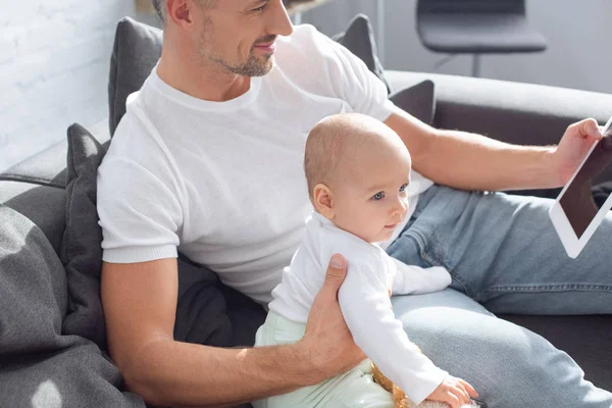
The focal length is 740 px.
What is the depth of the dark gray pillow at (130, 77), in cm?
162.3
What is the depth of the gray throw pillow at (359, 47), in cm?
184.5
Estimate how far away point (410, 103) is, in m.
1.812
